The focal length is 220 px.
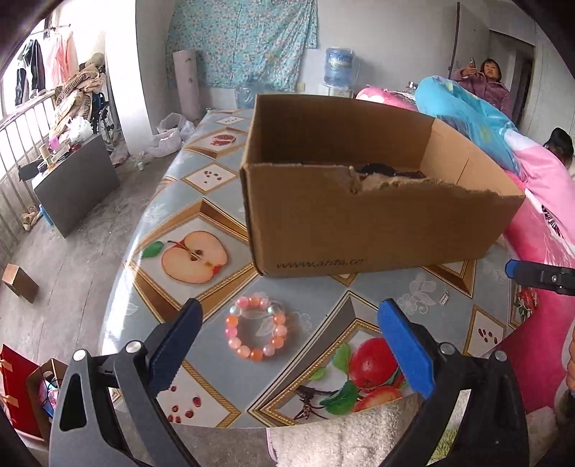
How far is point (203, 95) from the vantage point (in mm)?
1640

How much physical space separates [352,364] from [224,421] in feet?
0.351

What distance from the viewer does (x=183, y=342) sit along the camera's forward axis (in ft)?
0.267

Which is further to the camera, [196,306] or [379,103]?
[379,103]

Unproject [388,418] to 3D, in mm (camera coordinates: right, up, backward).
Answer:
(83, -146, -125)

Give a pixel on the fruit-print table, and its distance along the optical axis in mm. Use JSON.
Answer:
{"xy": [201, 223], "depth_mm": 240}

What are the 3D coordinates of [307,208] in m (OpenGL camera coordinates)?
(0.012, 0.021, -0.137)

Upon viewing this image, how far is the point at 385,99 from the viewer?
67.3cm

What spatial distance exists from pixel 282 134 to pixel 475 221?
27.7 cm

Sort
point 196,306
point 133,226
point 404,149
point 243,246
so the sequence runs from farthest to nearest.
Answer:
point 133,226 → point 404,149 → point 243,246 → point 196,306

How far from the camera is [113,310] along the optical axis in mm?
161

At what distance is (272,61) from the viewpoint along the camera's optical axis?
4.907ft

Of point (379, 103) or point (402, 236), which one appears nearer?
point (402, 236)

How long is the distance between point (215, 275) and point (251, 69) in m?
2.090

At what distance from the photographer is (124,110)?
112.1cm

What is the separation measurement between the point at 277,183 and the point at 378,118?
271 mm

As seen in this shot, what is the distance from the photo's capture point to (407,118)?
0.915ft

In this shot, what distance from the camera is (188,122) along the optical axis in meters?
1.372
